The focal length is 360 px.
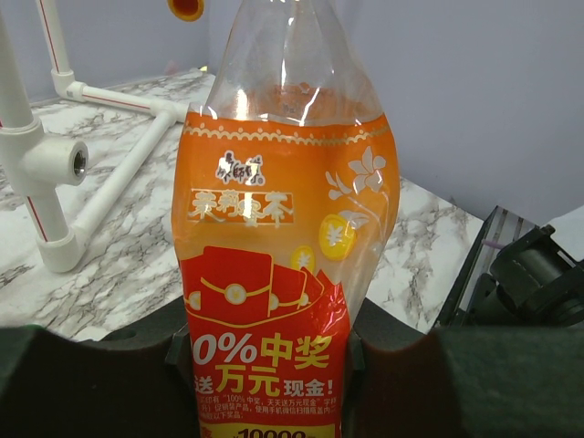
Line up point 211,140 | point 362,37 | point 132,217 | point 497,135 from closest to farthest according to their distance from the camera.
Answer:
point 211,140, point 132,217, point 497,135, point 362,37

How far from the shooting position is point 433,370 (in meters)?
0.038

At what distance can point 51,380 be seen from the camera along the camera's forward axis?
40mm

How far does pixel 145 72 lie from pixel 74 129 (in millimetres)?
263

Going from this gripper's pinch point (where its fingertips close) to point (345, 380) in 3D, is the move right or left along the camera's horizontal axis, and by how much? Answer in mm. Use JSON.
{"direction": "right", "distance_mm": 18}

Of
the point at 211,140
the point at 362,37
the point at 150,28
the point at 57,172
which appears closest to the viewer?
the point at 211,140

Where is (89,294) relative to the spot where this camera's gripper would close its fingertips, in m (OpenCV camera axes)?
(-0.207, 0.055, 0.221)

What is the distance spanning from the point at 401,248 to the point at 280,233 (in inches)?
19.26

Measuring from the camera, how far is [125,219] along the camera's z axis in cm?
45.6

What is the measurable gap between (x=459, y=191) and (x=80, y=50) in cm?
74.8

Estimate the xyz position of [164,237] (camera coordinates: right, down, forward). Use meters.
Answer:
(-0.164, 0.018, 0.448)

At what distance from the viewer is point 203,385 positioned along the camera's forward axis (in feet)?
0.254

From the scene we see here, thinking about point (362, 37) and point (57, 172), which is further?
point (362, 37)

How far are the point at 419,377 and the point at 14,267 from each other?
45.4 cm

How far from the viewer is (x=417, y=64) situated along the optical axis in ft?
2.060

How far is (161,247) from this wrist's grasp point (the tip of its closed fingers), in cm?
32.7

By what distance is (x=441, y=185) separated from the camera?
0.706 m

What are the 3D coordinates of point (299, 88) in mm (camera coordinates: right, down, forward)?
(1, -32, 85)

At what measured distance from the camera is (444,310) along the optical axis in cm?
46.0

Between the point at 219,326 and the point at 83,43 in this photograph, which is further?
the point at 83,43

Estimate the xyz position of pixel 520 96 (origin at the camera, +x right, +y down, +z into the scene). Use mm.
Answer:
(360, -203, 565)

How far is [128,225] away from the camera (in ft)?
1.474

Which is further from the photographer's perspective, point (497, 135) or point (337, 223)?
point (497, 135)

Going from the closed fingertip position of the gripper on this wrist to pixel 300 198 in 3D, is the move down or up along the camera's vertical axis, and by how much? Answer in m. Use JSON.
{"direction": "up", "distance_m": 0.024}

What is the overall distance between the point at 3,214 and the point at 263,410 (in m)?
0.486

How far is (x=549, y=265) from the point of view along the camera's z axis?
33.9cm

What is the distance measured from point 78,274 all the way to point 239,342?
0.382 m
